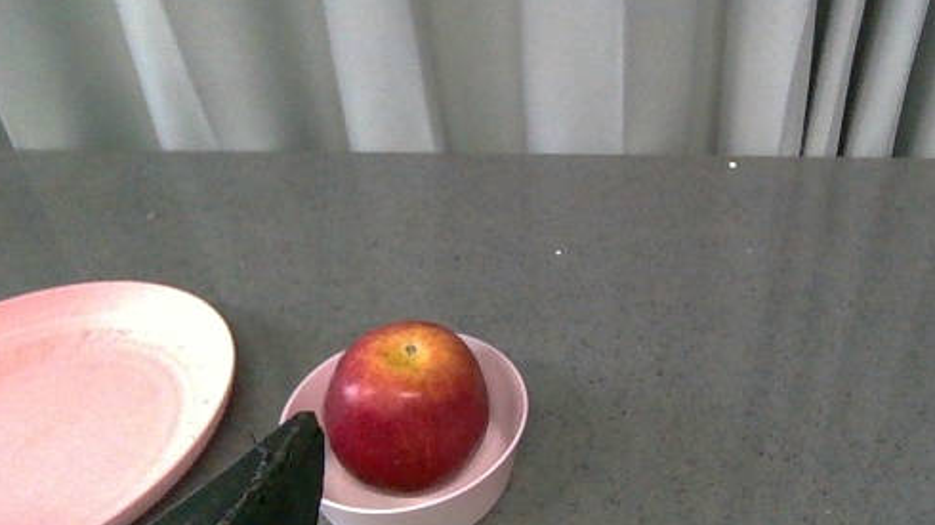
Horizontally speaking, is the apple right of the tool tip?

Nope

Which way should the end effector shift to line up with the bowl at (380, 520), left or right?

Left

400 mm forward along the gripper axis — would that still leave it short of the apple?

Nope

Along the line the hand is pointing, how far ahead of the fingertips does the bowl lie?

Around 161 mm

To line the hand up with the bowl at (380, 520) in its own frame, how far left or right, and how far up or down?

Left 96 mm, down 201 mm

